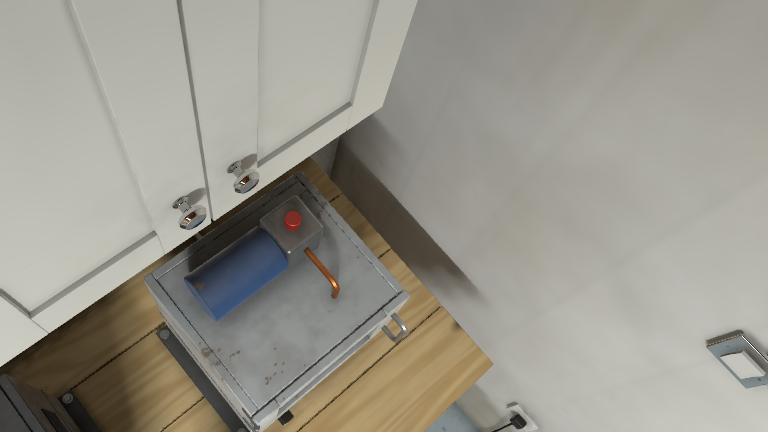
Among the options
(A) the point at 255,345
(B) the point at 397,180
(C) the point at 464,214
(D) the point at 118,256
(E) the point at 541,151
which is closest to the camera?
(D) the point at 118,256

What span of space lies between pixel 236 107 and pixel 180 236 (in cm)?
23.4

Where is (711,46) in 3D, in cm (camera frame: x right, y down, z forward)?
(36.7, -19.0, 74.6)

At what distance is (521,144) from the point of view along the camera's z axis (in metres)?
1.116

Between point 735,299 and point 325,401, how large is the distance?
2.395ft

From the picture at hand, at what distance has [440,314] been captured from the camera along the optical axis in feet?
4.516

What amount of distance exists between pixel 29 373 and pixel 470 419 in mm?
1404

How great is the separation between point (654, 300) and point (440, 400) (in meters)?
0.457

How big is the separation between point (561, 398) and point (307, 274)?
2.721 ft

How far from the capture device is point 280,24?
24.05 inches

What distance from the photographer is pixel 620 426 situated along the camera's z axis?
1.428 m

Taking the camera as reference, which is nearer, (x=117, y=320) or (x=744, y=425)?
(x=744, y=425)

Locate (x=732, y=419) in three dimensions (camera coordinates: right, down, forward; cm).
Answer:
(58.4, 34.1, 111.5)

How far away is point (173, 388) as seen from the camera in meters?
1.230

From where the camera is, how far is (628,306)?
1.153m

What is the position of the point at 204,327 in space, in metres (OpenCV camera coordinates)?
(-0.263, 0.164, 0.977)

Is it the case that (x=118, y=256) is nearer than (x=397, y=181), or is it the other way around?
(x=118, y=256)

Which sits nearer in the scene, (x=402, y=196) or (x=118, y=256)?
(x=118, y=256)

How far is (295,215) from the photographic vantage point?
0.957 meters

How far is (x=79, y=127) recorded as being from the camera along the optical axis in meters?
0.522

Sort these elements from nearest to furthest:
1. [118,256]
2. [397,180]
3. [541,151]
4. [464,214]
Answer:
[118,256] < [541,151] < [464,214] < [397,180]

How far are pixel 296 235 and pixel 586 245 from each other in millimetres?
506

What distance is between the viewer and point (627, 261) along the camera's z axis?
1.083m
